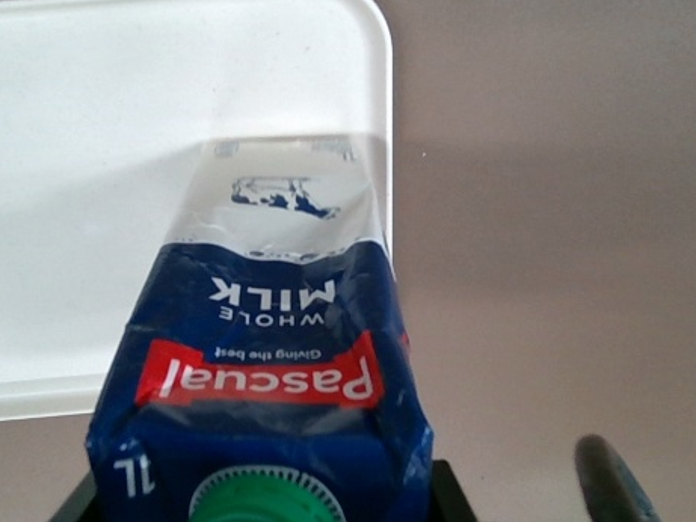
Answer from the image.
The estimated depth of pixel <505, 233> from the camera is 31.8 cm.
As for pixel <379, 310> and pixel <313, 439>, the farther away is pixel <379, 310>.
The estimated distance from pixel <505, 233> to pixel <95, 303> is 22.2 cm.
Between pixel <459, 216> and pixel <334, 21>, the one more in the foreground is pixel <334, 21>.
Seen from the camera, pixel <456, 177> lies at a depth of 29.9 cm.
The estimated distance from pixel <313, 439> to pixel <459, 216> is 21.3 cm.
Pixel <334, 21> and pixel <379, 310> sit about 15.3 cm from each other.
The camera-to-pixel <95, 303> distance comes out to 30.4 cm.
